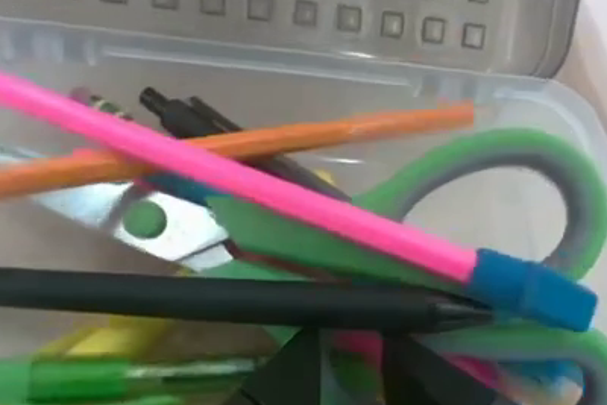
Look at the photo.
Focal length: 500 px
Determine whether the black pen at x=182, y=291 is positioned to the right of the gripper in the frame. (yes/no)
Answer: No.
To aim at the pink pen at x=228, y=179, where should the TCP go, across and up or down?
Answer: 3 cm left / 3 cm up.
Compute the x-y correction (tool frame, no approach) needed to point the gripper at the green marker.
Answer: 7 cm left / 1 cm down.
